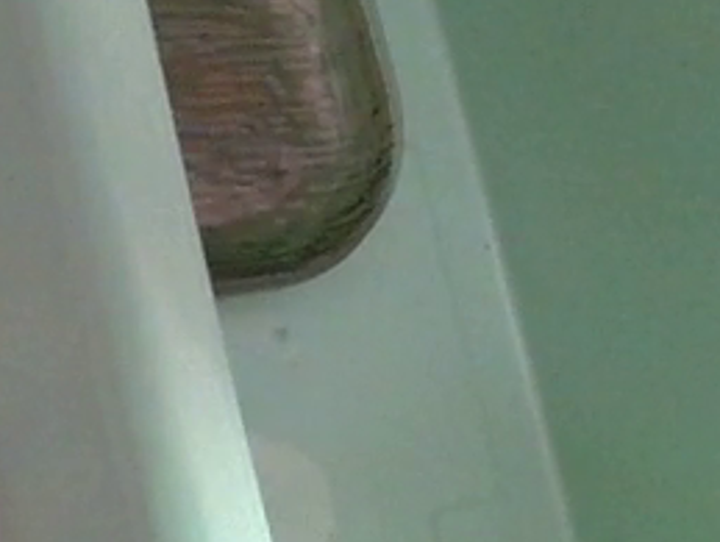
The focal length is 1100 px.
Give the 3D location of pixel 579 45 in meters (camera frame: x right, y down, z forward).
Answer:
(0.074, -0.075, 0.387)

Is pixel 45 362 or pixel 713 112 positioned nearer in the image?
pixel 45 362

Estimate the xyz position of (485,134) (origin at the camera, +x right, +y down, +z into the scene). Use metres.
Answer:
(0.047, -0.050, 0.422)

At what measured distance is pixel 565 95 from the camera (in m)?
0.392

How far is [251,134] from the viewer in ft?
1.199

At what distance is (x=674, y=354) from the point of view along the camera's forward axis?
1.179 ft

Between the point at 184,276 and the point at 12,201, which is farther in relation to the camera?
the point at 12,201

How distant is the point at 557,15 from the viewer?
0.393 metres

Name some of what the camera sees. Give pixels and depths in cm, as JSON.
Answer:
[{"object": "stacked plates", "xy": [257, 65], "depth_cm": 37.3}]

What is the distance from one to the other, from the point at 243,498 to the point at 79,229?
40mm

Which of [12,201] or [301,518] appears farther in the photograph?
[301,518]

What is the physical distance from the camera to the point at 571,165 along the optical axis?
1.283ft

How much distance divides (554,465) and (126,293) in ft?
0.964

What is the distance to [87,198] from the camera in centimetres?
13.6

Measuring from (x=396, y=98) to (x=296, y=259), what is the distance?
69 millimetres

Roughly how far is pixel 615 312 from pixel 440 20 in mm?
135

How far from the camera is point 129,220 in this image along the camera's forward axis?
0.134 meters

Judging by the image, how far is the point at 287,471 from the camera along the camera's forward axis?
13.57 inches
